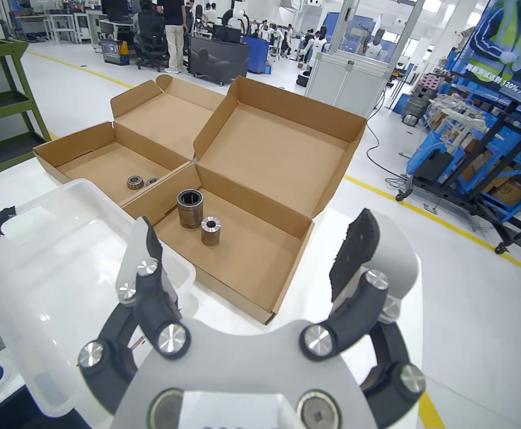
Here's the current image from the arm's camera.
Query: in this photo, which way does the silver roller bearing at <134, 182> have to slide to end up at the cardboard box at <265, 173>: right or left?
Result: right
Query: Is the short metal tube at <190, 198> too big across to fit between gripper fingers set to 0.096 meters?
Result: no
